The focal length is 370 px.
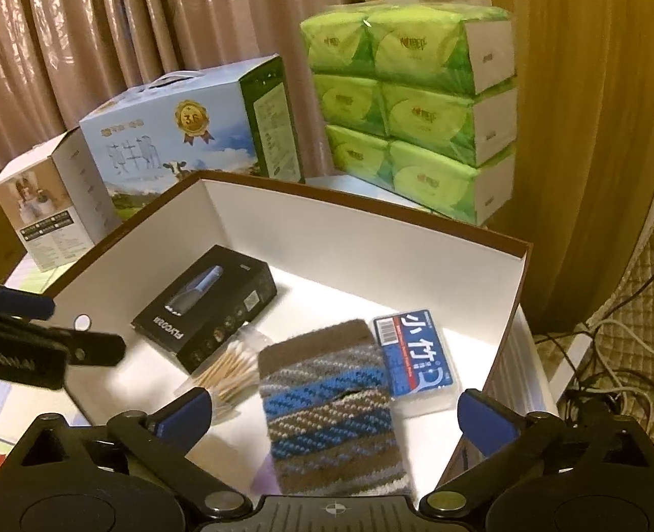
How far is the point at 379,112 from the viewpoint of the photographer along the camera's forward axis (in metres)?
0.437

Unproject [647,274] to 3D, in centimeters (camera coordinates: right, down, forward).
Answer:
(58.4, -0.1, 51.1)

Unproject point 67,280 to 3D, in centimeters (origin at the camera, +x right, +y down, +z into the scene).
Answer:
(-23.9, 0.8, 29.0)

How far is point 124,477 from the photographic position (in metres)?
0.055

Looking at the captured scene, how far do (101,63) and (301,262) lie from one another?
1.316 meters

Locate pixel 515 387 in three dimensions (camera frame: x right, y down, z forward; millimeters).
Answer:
(155, 97, 273)

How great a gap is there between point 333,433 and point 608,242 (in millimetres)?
730

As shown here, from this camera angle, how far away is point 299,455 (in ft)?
0.743

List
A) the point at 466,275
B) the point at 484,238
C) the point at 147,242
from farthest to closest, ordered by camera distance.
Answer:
the point at 147,242
the point at 466,275
the point at 484,238

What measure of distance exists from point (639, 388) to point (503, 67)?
618 mm

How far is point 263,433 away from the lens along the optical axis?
277mm

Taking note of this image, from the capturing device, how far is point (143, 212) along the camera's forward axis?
1.142ft

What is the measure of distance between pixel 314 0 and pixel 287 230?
1.097m

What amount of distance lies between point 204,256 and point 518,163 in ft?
1.598

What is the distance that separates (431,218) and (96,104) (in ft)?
4.944

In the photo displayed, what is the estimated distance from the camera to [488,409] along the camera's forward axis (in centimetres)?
10.2

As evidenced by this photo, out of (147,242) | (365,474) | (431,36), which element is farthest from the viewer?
(147,242)

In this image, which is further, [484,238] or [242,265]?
[242,265]

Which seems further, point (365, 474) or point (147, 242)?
point (147, 242)

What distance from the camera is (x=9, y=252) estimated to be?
1.003 meters

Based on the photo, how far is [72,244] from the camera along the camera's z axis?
0.503 metres

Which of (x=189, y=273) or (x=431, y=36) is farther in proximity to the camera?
(x=189, y=273)

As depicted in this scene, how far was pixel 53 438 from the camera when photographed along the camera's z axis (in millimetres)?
64
